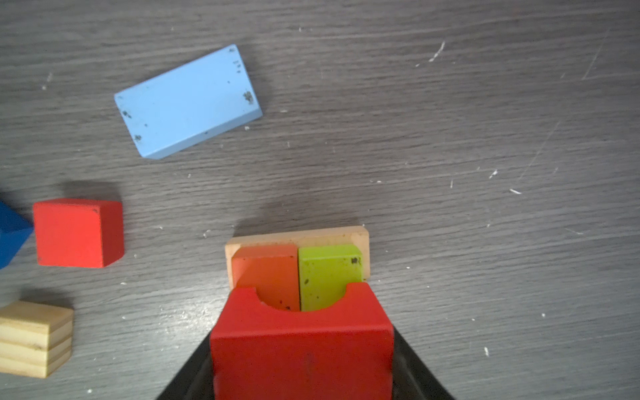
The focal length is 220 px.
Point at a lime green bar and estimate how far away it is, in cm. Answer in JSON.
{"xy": [330, 265], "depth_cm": 9.7}
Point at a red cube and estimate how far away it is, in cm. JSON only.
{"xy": [78, 227], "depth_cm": 10.8}
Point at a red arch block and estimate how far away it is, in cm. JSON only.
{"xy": [270, 359], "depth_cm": 7.2}
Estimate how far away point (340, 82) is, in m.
0.118
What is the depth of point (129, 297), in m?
0.131
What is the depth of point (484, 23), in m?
0.117
